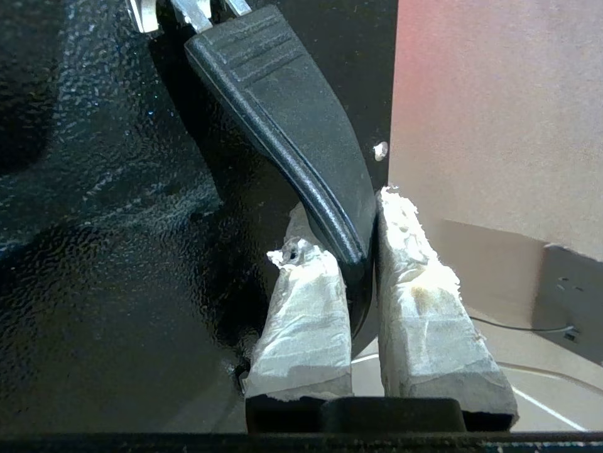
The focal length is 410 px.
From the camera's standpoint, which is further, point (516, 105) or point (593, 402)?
point (593, 402)

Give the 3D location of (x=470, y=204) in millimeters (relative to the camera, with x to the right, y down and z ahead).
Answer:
(185, -24, 433)

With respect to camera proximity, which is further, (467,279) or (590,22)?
(467,279)

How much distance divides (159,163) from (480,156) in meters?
0.350

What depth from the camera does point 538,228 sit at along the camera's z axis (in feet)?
1.297

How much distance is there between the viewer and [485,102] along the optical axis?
340 millimetres

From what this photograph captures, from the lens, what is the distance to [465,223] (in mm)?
459

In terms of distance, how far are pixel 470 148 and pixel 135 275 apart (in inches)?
13.96

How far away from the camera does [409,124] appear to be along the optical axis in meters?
0.413

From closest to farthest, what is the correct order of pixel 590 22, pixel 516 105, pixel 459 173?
pixel 590 22 < pixel 516 105 < pixel 459 173

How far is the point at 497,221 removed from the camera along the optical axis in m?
0.424

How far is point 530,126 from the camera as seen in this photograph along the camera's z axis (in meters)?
0.328

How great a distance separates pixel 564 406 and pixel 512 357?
0.357ft

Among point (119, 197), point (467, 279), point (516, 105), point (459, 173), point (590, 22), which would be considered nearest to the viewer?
point (119, 197)

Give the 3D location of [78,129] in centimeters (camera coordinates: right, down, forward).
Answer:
(-4.9, -2.1, 9.2)

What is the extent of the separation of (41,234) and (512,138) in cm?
35.9

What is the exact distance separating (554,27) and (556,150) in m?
0.102

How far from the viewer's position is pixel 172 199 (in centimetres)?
11.2

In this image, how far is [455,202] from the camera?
446 mm

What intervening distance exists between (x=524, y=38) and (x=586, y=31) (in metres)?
0.040

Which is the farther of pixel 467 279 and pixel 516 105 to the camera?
pixel 467 279

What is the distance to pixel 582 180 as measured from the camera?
329 mm

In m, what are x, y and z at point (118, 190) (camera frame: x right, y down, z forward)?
(-0.044, -0.008, 0.099)
